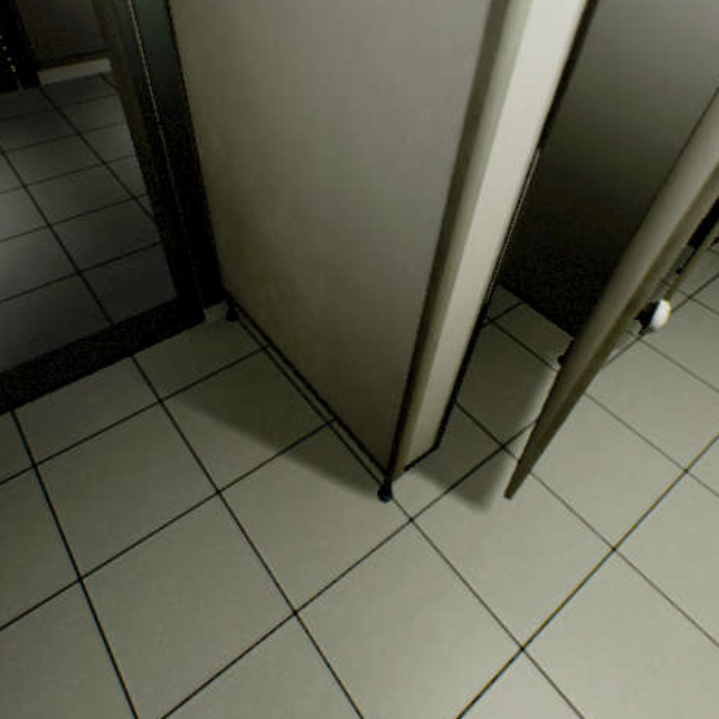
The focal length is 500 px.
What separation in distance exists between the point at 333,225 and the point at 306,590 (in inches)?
45.7

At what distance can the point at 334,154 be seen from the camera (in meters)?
1.10

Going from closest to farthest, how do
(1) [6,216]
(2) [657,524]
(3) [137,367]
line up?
(2) [657,524] < (3) [137,367] < (1) [6,216]

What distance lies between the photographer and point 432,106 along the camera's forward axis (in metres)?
0.82

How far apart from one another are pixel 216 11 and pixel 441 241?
0.87m

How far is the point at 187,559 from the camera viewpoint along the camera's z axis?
167 cm

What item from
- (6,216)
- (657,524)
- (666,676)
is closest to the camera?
(666,676)

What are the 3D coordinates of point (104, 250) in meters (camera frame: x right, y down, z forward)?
(-1.40, -0.60, 2.64)

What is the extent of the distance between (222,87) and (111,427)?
1344 mm

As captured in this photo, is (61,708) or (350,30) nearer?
(350,30)

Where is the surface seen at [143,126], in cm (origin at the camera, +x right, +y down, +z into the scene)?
(-73, -78, 161)

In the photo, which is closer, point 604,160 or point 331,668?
point 331,668

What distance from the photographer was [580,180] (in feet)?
6.05

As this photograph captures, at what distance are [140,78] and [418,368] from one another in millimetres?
1256

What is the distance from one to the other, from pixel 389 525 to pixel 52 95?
13.9ft

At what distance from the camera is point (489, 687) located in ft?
4.95

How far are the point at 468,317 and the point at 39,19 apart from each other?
14.5ft

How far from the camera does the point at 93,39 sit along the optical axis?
3.95 meters

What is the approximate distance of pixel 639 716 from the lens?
149 cm

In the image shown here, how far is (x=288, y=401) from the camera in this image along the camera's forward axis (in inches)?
82.6

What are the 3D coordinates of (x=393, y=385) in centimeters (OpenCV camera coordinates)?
(9, 7, 138)

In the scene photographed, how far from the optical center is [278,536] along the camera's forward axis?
1.74 meters

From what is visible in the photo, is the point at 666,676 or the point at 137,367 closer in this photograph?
the point at 666,676
